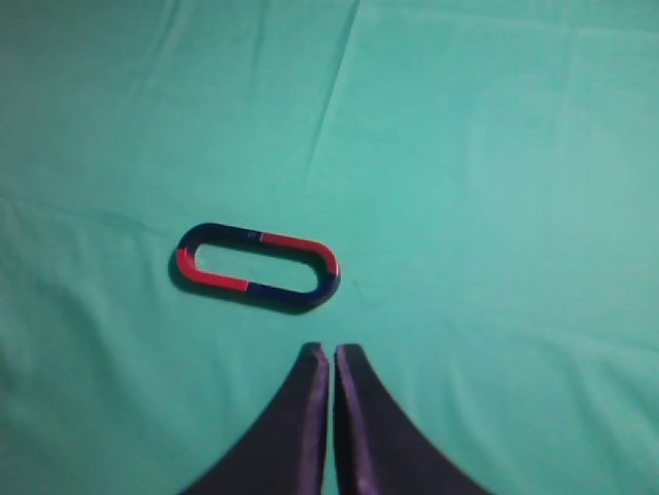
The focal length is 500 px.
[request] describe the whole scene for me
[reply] a red and dark-coloured elongated loop lies on a green cloth with some soft creases. two dark gripper fingers reach in from the bottom edge. the rest of the cloth looks empty.
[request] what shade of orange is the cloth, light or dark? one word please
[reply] green
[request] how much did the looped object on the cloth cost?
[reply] can't tell from the photo
[request] I need the actual distance from point (x=495, y=172) to point (x=393, y=32), not the on-screen one. Answer in mm.
[reply] About 199 mm.
[request] I want to know how far the point seen at (x=257, y=267) is from the camera. Answer in mm.
[reply] The depth is 507 mm.
